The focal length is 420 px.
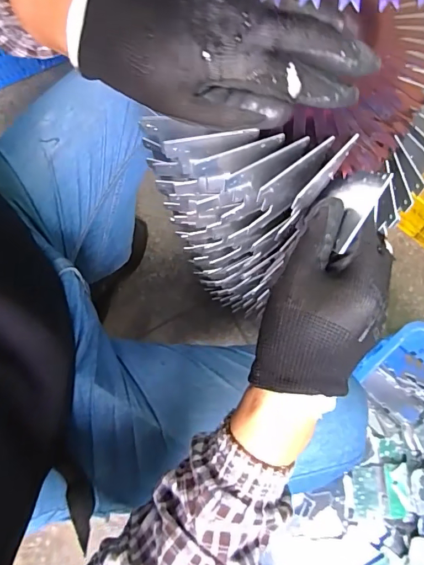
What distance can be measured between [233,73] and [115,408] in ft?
1.286

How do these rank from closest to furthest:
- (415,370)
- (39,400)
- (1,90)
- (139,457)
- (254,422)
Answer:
1. (254,422)
2. (39,400)
3. (139,457)
4. (415,370)
5. (1,90)

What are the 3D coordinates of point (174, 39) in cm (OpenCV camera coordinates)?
(-2.2, -14.1, 22.0)

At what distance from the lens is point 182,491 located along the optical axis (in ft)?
1.076

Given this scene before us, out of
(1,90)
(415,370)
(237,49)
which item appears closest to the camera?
(237,49)

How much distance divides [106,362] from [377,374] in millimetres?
430

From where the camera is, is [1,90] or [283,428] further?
[1,90]

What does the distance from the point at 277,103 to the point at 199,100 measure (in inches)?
1.99

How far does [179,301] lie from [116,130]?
432 mm

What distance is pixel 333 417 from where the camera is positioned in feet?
1.684

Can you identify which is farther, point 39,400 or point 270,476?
point 39,400

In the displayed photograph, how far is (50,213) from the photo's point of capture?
23.81 inches

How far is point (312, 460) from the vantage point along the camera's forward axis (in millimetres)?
506

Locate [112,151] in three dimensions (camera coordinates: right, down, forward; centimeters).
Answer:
(-14.8, -20.3, 61.6)

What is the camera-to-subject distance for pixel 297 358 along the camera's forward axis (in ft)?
0.951

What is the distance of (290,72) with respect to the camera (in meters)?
0.231

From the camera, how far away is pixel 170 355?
22.62 inches

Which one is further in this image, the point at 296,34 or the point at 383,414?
the point at 383,414

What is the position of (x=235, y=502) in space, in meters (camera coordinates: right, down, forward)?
(0.017, 0.134, 0.302)

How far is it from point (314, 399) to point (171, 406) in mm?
236

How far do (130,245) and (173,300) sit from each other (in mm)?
172

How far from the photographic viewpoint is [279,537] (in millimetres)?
718

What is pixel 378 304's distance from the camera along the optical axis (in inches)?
11.30
